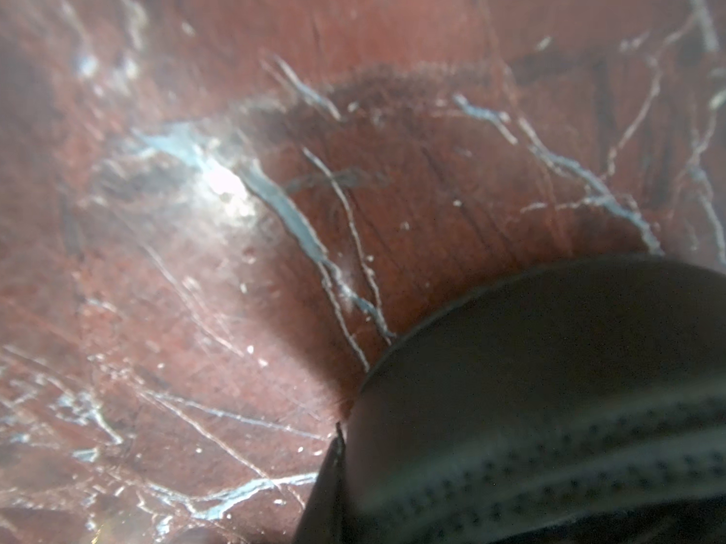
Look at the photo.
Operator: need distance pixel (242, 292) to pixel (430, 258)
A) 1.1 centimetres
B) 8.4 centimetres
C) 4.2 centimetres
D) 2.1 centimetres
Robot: C
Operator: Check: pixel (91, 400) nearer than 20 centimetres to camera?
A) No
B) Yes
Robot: B
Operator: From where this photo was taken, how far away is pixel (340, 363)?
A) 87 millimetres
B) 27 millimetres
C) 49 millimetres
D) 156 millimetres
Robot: A
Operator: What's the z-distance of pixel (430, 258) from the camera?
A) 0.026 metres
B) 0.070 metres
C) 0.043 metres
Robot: B
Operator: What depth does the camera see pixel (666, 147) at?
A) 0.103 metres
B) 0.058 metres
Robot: B
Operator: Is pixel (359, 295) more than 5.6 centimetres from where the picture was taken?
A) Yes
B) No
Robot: A
